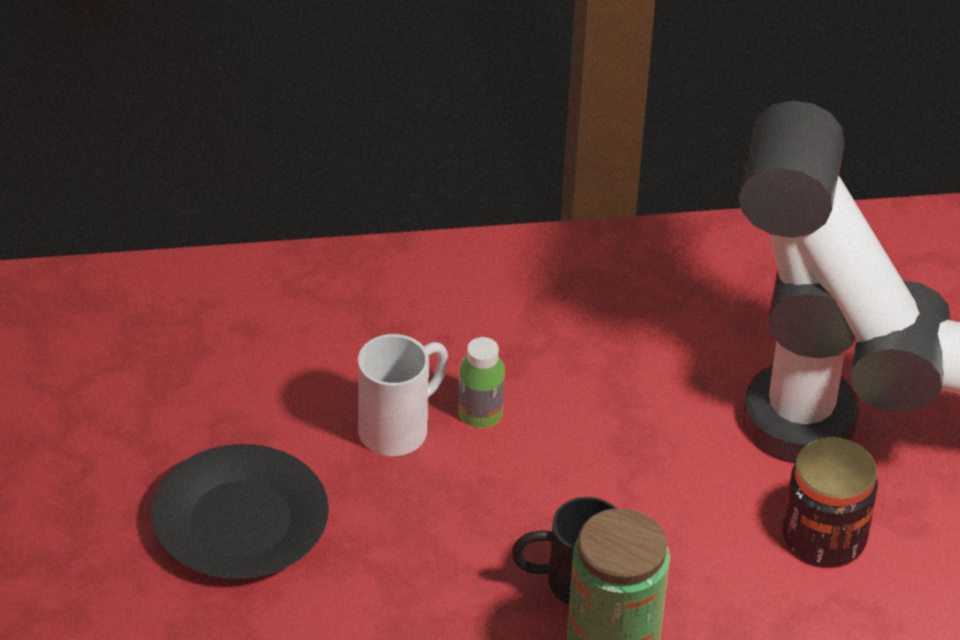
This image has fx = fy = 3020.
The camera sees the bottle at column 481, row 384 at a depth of 297 centimetres.
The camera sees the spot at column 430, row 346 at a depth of 297 centimetres.
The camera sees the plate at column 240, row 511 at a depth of 293 centimetres.
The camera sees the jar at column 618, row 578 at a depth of 270 centimetres.
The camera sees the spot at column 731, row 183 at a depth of 462 centimetres.
